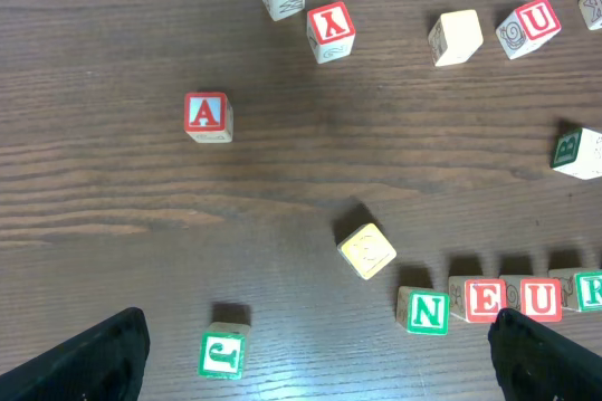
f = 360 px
Compared with the jaws, the yellow-faced cube at (366,250) is off to the right.
The approach-axis offset between the TCP and the green-lettered cube at (222,354) is 10.5cm.
To bring the tool in line with the green-lettered cube at (222,354), nudge it left.
On the wrist cam picture, the green-lettered cube at (222,354) is away from where the fingers aim, vertically, by 13.1cm down.
Along the tool axis, the yellow-faced cube at (366,250) sits beyond the tool tip by 14.8cm.
